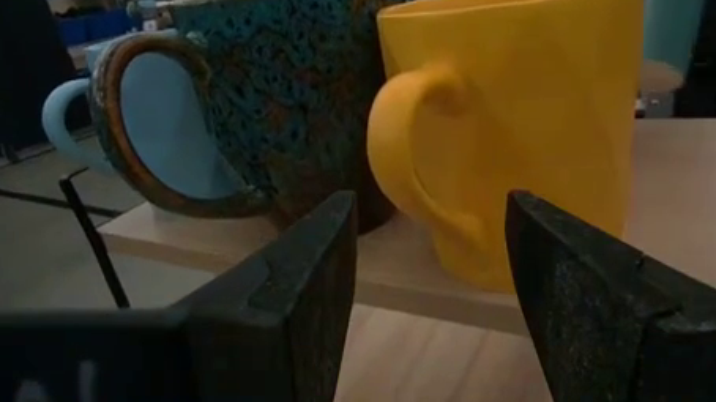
the dark mug @ [273, 46] along-axis distance ahead of gripper ... 8.7 centimeters.
the dark mug @ [273, 46] lateral offset from jaws ... Left 5.4 centimeters.
the blue mug @ [175, 123] z distance from camera ... 21.4 centimeters.
required lateral move for the blue mug @ [175, 123] ... Left.
